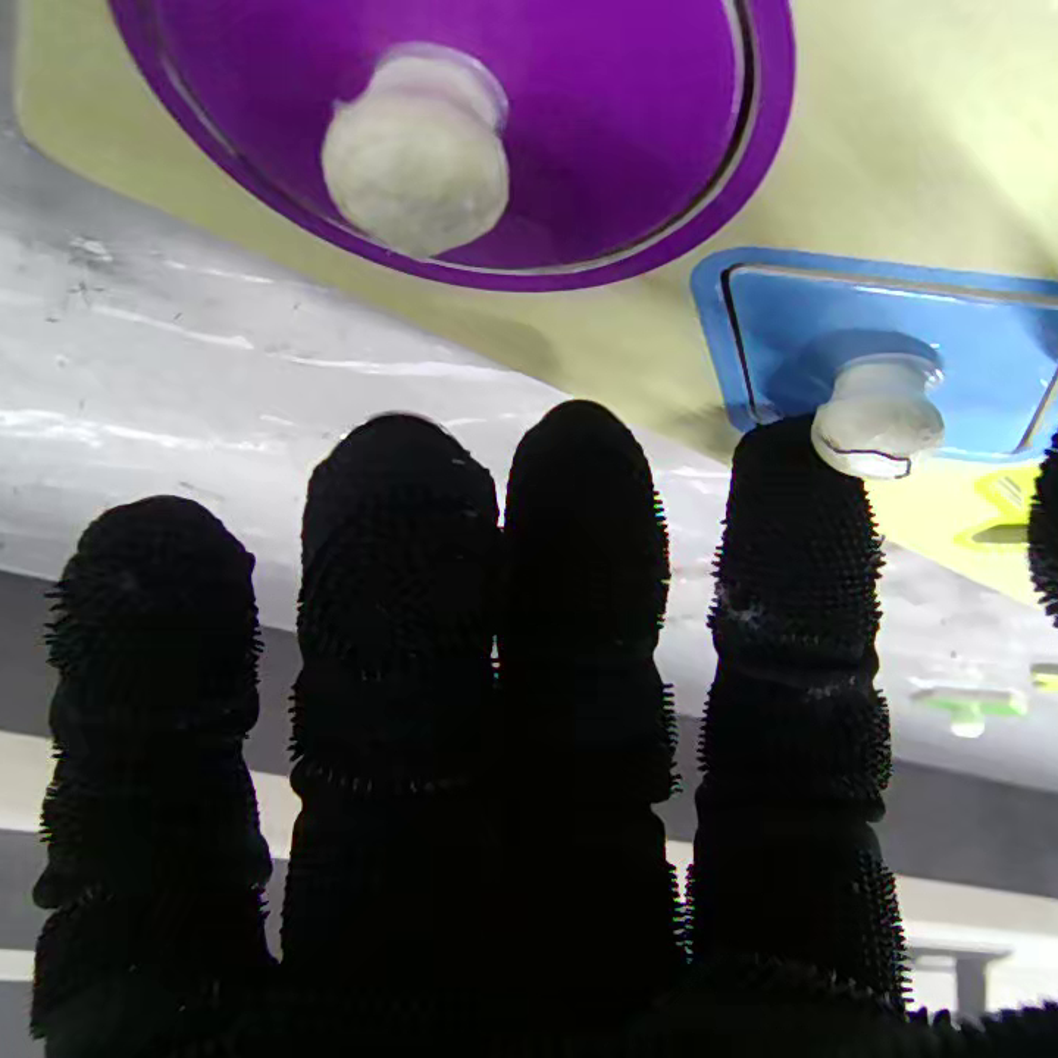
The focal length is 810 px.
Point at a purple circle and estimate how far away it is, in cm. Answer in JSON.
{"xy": [642, 83], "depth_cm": 5.9}
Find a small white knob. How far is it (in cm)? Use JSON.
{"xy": [877, 428], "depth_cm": 8.7}
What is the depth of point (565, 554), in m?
0.09
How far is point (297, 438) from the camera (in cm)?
15.1
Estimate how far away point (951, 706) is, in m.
0.36
